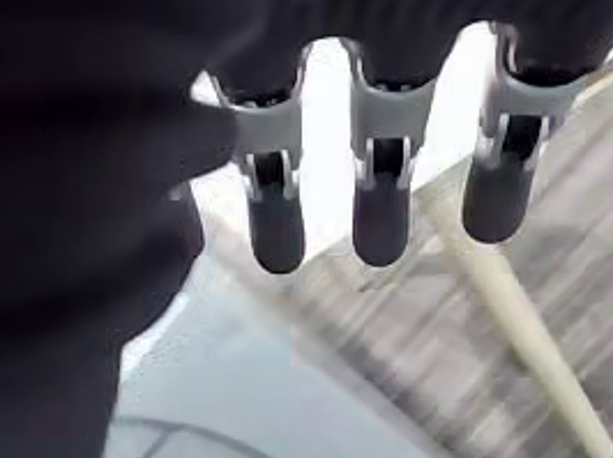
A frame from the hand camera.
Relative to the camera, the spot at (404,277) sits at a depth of 0.918 metres.
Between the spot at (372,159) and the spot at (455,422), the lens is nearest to the spot at (372,159).
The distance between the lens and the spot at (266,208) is 0.172 metres.
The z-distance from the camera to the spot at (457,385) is 0.776 metres.
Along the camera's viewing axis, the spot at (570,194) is 0.853 metres out.
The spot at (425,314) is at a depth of 0.865 metres.
